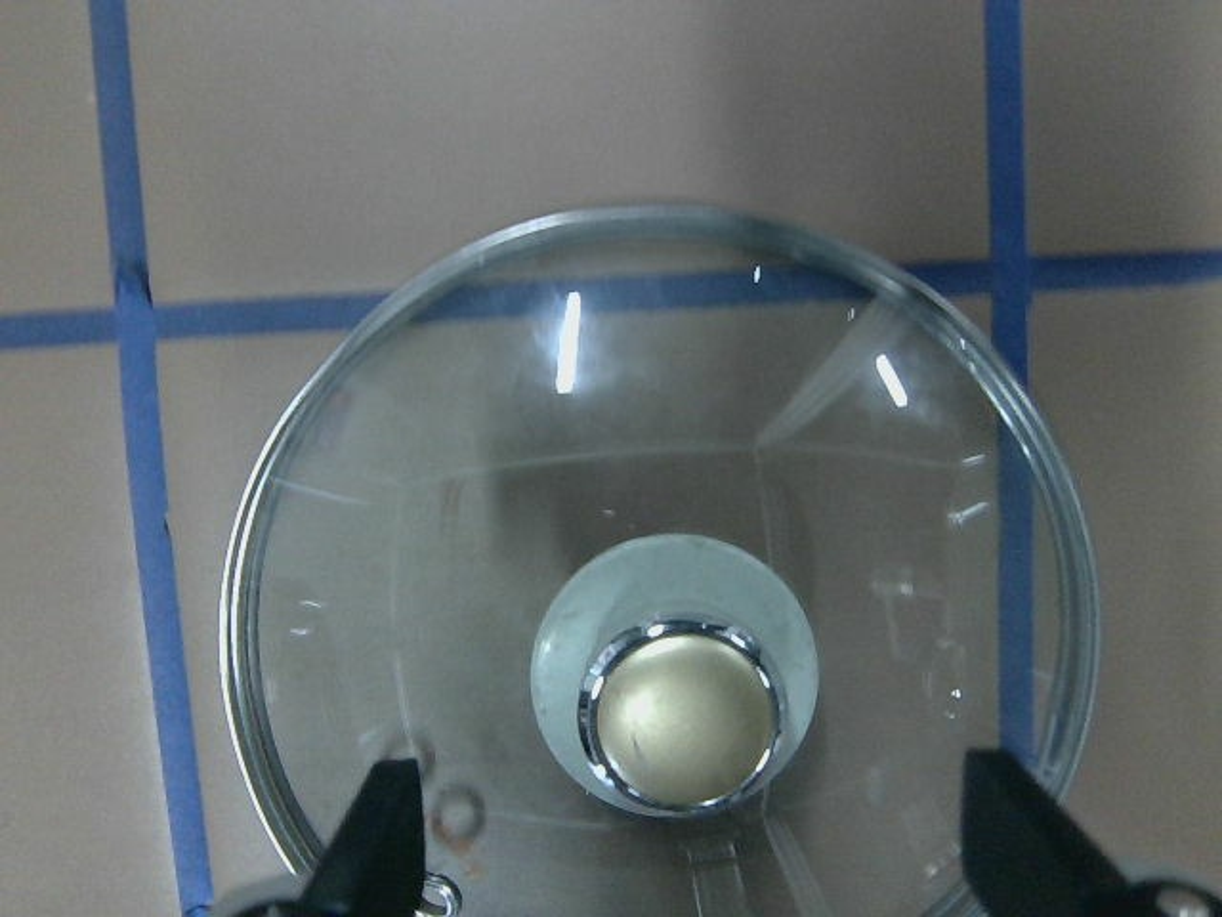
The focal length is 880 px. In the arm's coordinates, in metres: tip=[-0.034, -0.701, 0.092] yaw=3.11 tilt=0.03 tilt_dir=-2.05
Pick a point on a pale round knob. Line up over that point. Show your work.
Pale round knob: at (684, 717)
Spot straight below the gripper: (673, 728)
Gap right in the picture ≈ 0.002 m
Gap up in the picture ≈ 0.002 m
Picture right, in the arm's axes = (cos(yaw), sin(yaw)) = (cos(3.11), sin(3.11)) = (-1.000, 0.032)
Picture up, in the arm's axes = (-sin(yaw), cos(yaw)) = (-0.032, -1.000)
Move = gap right × picture right + gap up × picture up = 0.002 × (-1.000, 0.032) + 0.002 × (-0.032, -1.000) = (-0.002, -0.002) m
Goal = tip + move = (-0.034, -0.701) + (-0.002, -0.002) = (-0.036, -0.703) m
Distance to move = √((-0.002)² + (-0.002)²) = 0.003 m
Lined up to begin with (within 0.02 m)? 0.003 < 0.02, so yes
